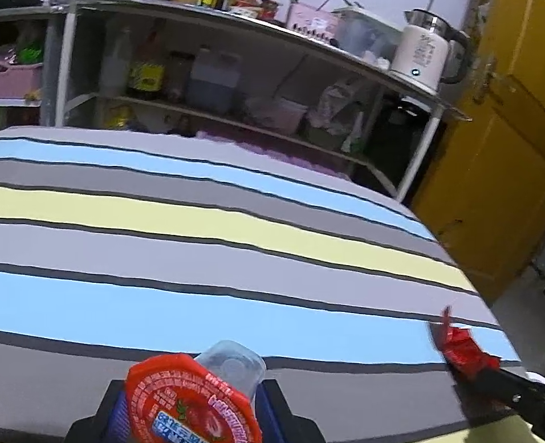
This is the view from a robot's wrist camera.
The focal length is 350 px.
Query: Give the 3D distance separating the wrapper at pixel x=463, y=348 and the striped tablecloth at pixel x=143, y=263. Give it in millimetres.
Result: Approximately 248 millimetres.
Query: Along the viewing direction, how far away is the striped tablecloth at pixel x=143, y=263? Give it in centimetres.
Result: Estimated at 20.6 centimetres.
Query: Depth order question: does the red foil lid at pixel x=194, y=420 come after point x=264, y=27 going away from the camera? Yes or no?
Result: No.
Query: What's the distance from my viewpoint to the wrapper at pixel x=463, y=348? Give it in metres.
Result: 0.237 metres, roughly.
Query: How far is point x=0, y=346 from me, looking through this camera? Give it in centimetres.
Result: Looks like 11.9 centimetres.
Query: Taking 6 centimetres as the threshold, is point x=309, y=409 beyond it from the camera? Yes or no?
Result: Yes.
